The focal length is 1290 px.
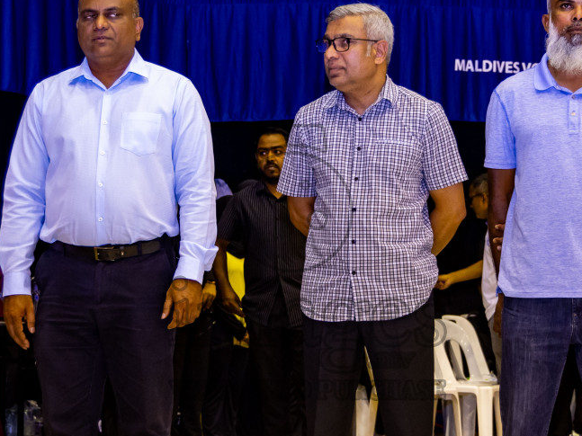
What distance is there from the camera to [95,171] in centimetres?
367

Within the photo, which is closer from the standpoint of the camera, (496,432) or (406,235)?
(406,235)

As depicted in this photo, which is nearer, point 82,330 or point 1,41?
point 82,330

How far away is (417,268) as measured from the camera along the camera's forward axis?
3.65 meters

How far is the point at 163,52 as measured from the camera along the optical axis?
27.2 ft

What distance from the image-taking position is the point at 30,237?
3800 millimetres

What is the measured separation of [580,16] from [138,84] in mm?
1286

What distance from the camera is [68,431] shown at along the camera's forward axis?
3.67 meters

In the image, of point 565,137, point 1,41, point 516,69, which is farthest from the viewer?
point 516,69

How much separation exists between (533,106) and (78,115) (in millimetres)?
1308

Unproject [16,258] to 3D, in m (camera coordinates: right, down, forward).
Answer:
(-0.80, 0.12, 3.78)

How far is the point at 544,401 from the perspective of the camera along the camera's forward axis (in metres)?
3.67

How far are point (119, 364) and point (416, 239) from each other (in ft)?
3.02

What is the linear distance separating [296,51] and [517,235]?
4.95 meters

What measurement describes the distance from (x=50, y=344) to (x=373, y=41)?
1.27m

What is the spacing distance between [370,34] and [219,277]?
329 centimetres

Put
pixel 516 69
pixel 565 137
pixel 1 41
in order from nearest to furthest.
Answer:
pixel 565 137
pixel 1 41
pixel 516 69

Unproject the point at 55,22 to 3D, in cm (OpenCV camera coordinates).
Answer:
(-141, -118, 781)

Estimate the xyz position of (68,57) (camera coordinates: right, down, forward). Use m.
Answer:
(-1.34, -0.96, 7.84)

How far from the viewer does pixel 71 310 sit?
3.68m

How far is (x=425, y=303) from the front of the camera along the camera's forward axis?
367 centimetres

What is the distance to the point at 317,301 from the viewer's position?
3728 millimetres

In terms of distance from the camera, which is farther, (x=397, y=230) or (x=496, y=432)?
(x=496, y=432)
